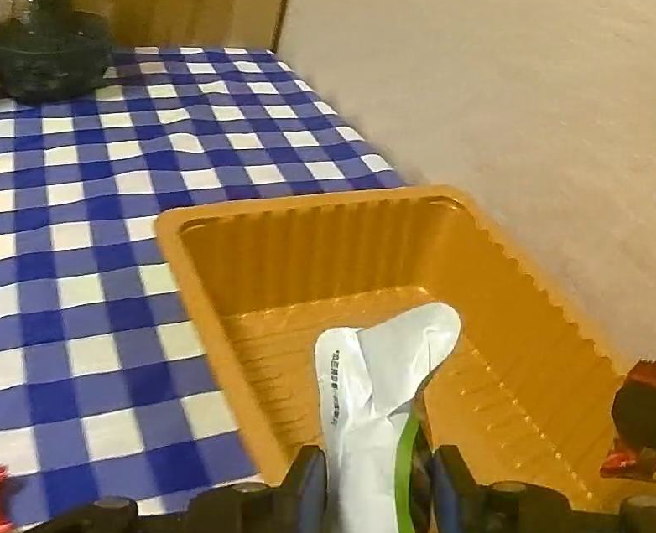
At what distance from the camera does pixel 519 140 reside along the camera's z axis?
0.437 m

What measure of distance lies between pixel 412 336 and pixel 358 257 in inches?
9.70

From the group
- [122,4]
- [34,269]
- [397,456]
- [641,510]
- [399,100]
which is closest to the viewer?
[641,510]

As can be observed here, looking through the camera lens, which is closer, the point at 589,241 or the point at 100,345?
the point at 100,345

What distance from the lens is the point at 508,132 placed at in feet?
1.460

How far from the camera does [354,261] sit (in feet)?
1.330

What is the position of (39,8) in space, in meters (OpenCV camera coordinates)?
(-0.254, -0.227, 0.474)

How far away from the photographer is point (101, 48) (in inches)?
21.50

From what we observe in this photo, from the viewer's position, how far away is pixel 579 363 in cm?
33.3

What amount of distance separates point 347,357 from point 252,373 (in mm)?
201

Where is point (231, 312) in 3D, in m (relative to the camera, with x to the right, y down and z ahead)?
(-0.059, 0.027, 0.377)

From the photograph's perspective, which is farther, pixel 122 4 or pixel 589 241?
pixel 122 4

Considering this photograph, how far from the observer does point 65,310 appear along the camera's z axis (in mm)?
355

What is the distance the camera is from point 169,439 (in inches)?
11.89

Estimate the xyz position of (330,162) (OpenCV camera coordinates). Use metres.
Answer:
(0.002, -0.093, 0.554)

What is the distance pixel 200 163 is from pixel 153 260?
132mm

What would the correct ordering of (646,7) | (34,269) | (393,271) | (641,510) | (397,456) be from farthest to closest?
1. (393,271)
2. (34,269)
3. (646,7)
4. (397,456)
5. (641,510)

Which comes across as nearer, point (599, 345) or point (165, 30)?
point (599, 345)

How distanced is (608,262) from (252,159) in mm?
304

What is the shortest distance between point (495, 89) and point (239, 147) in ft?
0.741

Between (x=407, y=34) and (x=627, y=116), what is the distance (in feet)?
0.804

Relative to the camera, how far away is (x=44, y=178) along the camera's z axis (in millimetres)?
454

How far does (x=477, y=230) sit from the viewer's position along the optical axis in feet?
1.320
